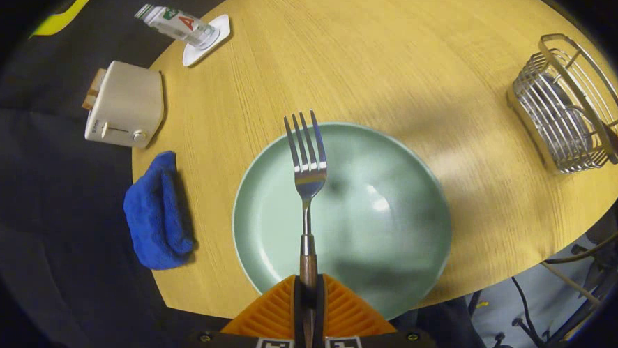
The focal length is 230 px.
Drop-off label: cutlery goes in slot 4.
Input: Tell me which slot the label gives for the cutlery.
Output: The label gives slot 4.
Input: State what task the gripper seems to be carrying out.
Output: It seems to be moving a piece of cutlery, perhaps to set it down or put it away.
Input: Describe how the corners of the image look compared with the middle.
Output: The corners are dark, while the middle is brighter and clear.
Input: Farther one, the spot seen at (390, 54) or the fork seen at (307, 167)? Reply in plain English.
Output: It's the spot seen at (390, 54).
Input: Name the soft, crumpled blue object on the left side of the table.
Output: It looks like a blue cloth or towel.
